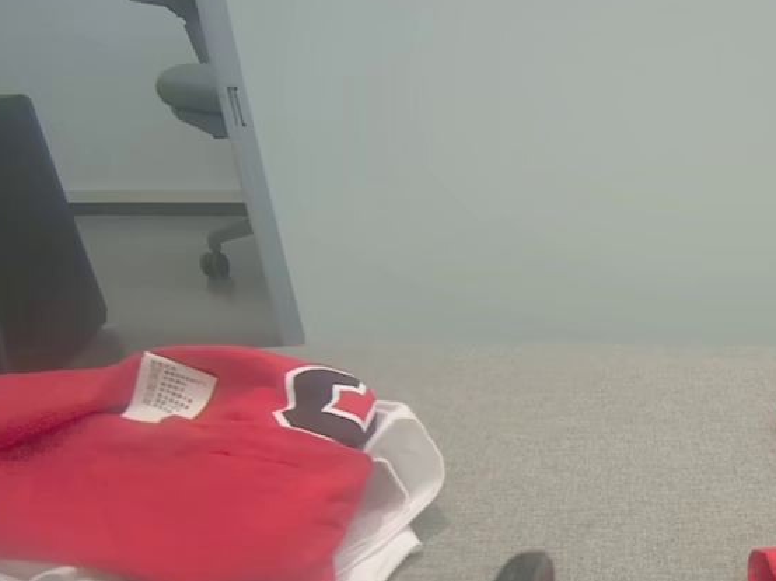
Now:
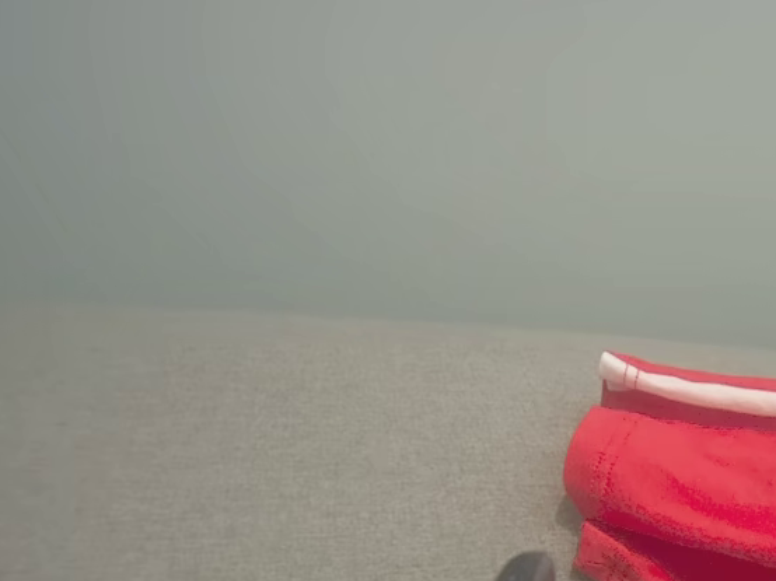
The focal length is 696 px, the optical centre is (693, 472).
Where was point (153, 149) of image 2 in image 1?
[496, 247]
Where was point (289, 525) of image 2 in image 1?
[612, 454]
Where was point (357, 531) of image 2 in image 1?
[653, 458]
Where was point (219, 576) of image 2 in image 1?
[575, 478]
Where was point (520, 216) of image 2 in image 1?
[752, 269]
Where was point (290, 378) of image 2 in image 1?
[602, 379]
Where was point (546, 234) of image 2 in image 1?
[773, 281]
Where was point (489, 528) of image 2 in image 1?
[737, 459]
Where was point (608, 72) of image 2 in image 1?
out of view
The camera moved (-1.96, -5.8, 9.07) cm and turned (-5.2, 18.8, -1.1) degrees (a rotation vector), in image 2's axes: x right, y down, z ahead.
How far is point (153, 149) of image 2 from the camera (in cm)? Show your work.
In image 1: (496, 247)
Lens distortion: too large to triangulate
Depth by eye ≈ 45.7 cm
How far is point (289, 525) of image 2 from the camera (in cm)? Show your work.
In image 1: (612, 454)
Lens distortion: small
Corrected for the turn = (612, 454) rotated by (5.2, -18.8, 1.1) degrees = (361, 381)
Disparity in y = 381 − 525 = -144 px
Pixels from centre = 381 − 472 = -91 px
Depth = (focal length × move down − pixels from centre × move ahead) ÷ disparity = (696 × (-5.8) − (-91) × 9.07) ÷ (-144) = (-4036.8 − (-825.37)) ÷ (-144) = -3211.43 ÷ (-144) = 22.3 cm
